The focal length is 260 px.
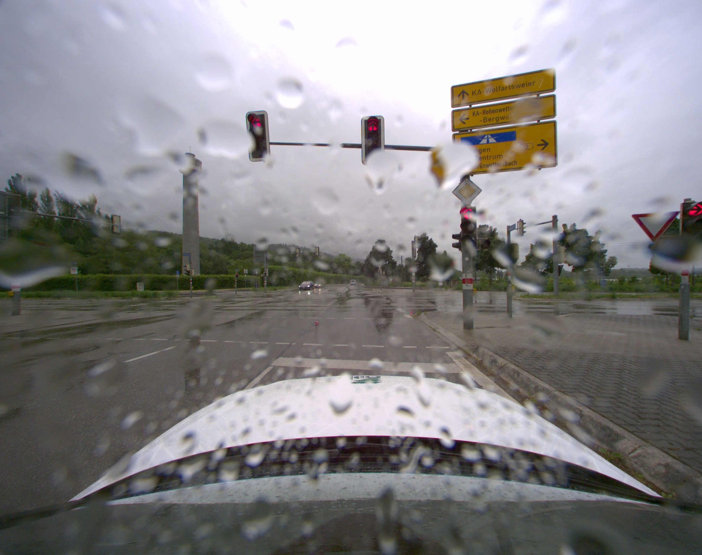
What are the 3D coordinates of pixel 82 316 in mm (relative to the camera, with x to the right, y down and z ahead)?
(-13355, 1944, 12812)

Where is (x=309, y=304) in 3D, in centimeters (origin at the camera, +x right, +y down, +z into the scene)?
(-287, 171, 1610)

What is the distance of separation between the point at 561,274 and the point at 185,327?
2156cm

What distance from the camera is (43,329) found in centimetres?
915

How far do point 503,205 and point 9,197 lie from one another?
22.3 metres

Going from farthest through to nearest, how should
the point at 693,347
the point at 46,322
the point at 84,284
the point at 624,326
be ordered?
the point at 84,284
the point at 46,322
the point at 624,326
the point at 693,347

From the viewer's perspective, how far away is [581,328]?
24.6 feet

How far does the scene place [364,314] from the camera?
429 inches

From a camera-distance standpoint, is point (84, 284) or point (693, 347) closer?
point (693, 347)

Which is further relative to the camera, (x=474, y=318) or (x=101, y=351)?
(x=474, y=318)

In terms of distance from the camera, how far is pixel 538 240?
51062mm

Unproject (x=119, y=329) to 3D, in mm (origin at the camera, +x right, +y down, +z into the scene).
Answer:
(-7814, 1739, 8694)

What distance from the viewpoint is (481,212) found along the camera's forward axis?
24.9ft

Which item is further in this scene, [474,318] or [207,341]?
[474,318]

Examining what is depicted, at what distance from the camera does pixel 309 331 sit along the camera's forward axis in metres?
7.58

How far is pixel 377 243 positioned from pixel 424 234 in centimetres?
1083

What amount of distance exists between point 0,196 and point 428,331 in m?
21.0

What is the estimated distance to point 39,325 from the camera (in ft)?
33.2

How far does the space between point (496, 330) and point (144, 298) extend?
3041cm

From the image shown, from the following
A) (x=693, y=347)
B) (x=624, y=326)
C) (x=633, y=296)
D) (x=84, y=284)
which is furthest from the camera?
(x=84, y=284)

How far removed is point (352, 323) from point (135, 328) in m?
7.13

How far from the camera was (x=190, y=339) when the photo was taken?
6.83 m

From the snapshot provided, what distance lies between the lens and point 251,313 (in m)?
11.9
